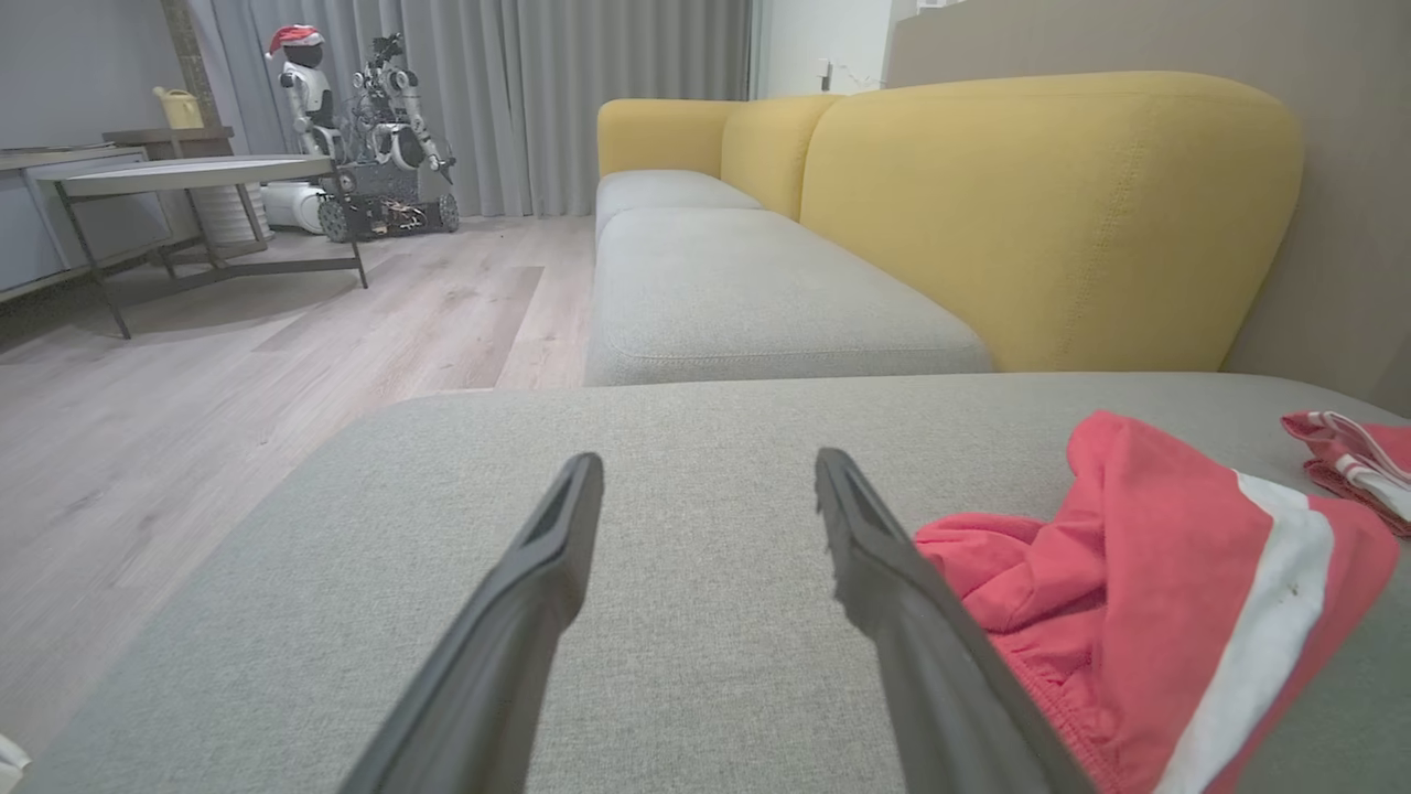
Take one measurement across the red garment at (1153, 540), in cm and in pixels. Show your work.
Physical span ≈ 14.1 cm
Endpoints: (1073, 434), (1282, 711)
Span in the image = sqrt((1282 - 1073)^2 + (711 - 434)^2) = 347 px
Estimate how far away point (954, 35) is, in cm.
135.4
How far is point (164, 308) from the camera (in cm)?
179.9
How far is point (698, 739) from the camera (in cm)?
22.0
